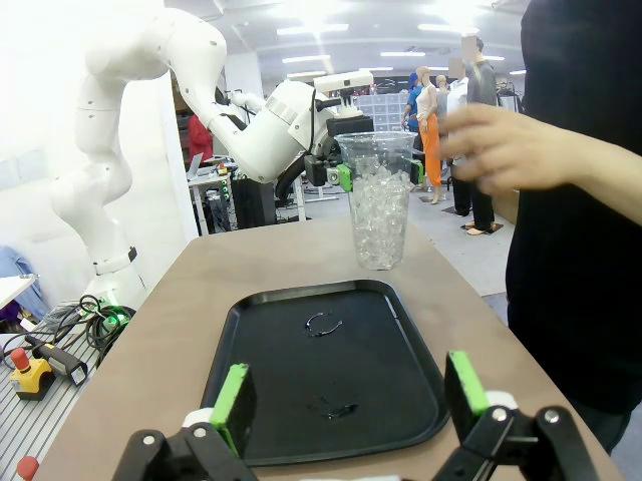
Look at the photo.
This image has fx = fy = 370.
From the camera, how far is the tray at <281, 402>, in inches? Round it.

14 inches

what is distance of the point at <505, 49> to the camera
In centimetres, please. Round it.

509 centimetres

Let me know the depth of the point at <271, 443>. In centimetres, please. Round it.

31 centimetres

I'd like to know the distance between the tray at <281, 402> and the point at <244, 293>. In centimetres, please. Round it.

29 centimetres

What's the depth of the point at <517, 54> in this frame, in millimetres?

5104 millimetres

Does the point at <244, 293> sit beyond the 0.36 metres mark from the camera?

yes

